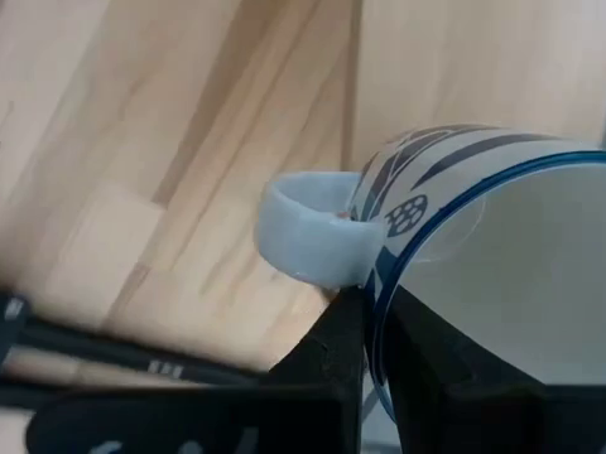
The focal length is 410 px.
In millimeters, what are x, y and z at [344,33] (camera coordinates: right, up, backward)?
(34, 158, -332)

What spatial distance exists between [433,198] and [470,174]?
11mm

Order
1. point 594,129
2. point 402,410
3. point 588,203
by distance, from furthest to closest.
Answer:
point 594,129, point 588,203, point 402,410

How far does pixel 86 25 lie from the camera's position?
0.897ft

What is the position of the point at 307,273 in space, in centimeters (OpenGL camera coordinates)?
(0.1, -1.2, -11.1)

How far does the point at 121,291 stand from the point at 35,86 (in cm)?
16.0

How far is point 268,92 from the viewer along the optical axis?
328 mm

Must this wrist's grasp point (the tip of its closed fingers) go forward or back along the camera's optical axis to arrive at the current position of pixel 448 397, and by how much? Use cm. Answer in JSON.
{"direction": "back", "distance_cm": 5.0}

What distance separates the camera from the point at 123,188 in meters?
0.316

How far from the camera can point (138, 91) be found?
0.297m

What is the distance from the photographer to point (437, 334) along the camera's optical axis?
7.3 centimetres

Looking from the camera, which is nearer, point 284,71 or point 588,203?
point 588,203

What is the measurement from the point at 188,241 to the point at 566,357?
286 mm

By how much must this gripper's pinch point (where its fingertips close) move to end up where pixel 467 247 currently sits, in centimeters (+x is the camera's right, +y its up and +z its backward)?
(5.0, 1.0, -6.0)

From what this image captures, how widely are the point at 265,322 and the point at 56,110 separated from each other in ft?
0.803

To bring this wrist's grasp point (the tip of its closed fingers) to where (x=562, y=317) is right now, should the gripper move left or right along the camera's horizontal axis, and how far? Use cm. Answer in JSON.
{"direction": "right", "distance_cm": 7.2}

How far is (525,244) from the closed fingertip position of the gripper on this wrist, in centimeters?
8.2

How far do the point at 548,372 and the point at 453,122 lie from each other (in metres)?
0.146

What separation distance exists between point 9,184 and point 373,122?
0.248 m

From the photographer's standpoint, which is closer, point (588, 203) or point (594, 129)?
point (588, 203)

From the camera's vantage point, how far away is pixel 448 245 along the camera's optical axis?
0.559 feet

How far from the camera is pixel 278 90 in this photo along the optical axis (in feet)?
1.083

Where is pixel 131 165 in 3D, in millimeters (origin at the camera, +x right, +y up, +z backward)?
(-125, 45, -313)

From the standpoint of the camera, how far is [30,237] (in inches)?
12.04

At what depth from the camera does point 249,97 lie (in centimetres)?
32.5

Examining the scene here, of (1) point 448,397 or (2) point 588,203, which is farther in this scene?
(2) point 588,203

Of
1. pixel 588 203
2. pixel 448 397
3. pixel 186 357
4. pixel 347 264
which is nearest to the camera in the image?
pixel 448 397
